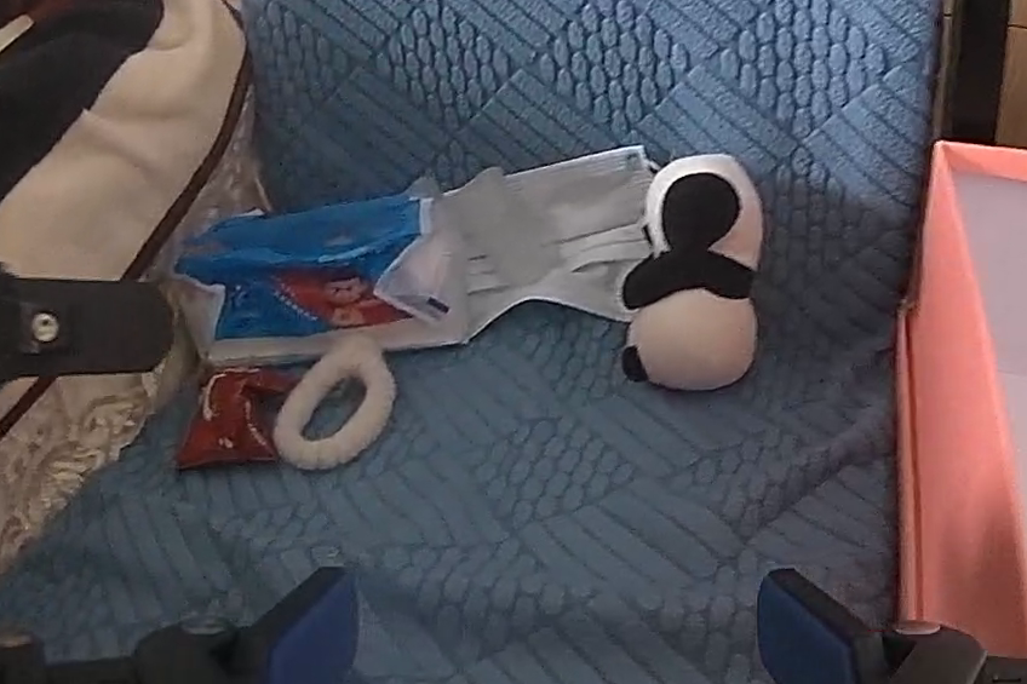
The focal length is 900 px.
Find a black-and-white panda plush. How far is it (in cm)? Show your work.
Location: (694, 329)
Edge pixels: (685, 390), (698, 156)
Size in pixels = √((698 − 685)² + (390 − 156)²) = 234 px
Physical size ≈ 10.5 cm
Depth = focal length × physical size ÷ size in pixels = 900 × 10.5 ÷ 234 = 40.4 cm
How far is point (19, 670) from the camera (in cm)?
7.4
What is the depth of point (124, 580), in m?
0.347
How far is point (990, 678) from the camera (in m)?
0.084
